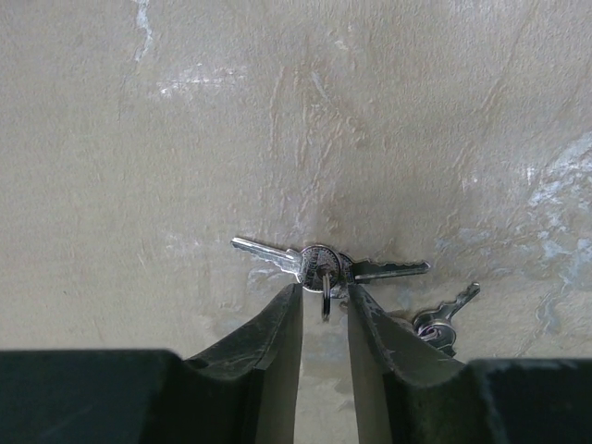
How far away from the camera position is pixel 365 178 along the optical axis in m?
0.14

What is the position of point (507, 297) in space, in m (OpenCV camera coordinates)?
(0.080, 0.029, 0.145)

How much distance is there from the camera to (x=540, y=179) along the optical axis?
127mm

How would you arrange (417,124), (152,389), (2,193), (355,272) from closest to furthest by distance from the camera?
(152,389) → (417,124) → (355,272) → (2,193)

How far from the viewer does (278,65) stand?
0.13 m

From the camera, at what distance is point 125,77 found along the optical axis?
147 millimetres

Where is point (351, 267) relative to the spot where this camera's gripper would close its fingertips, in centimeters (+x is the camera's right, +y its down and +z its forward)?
(1.1, -1.1, 0.7)

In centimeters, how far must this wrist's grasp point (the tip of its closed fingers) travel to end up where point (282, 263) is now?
2.4

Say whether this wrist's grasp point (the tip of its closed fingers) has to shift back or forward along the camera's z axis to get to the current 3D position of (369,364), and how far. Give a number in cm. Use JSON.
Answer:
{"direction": "back", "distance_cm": 7.3}

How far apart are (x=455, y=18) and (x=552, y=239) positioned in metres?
0.08

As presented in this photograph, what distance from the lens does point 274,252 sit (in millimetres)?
160

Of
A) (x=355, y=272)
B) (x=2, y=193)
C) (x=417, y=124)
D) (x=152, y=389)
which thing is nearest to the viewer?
(x=152, y=389)

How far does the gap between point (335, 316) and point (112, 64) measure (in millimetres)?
126

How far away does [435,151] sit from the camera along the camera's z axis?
131 millimetres

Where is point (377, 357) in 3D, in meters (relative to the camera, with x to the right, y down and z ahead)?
(0.016, 0.027, 0.078)

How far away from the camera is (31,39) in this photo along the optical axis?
150 millimetres

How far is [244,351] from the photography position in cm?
8.3

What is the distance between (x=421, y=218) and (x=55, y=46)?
0.471 feet

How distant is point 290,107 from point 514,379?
0.12 metres

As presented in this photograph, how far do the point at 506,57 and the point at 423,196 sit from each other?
5.0 centimetres

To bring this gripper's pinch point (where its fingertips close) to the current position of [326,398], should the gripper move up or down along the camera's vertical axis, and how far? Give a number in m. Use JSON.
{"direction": "down", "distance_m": 0.054}

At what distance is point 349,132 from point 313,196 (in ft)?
0.09

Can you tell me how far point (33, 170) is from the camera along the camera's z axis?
0.17 m

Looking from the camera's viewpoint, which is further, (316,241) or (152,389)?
(316,241)

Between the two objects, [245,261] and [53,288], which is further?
[53,288]

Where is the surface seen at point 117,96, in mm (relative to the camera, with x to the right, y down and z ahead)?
(-64, -45, 151)

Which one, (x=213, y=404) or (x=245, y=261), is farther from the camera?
(x=245, y=261)
